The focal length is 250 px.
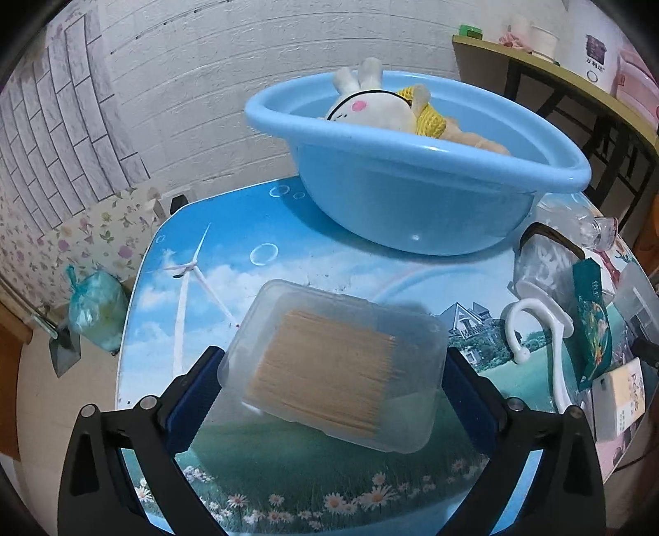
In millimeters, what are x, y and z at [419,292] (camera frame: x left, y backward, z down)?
(-54, -149, 10)

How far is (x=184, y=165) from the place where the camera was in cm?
55.5

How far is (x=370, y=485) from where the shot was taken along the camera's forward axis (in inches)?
3.38

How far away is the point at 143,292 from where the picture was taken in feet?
0.55

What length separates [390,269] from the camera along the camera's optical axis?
0.532 ft

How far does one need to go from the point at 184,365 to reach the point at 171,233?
141 mm

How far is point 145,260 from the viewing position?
18.9 cm

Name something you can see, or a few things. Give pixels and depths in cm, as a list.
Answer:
- blue basin (412, 206): 11.8 cm
- tabletop (230, 264): 17.6 cm
- plush rabbit (371, 109): 13.7 cm

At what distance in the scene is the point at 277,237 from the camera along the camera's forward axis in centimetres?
18.9

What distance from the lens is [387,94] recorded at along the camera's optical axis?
13.9cm

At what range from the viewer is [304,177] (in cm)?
15.9

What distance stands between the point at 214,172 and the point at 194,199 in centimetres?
11.1

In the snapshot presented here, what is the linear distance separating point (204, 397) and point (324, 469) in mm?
64

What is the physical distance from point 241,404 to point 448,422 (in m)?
0.11

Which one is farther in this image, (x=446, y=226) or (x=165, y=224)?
(x=165, y=224)

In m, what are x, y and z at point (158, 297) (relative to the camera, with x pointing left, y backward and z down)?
(0.133, -0.162, 0.017)

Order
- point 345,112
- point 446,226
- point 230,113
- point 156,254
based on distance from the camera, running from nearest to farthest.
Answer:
point 446,226
point 345,112
point 156,254
point 230,113

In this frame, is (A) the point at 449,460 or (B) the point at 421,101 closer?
(A) the point at 449,460
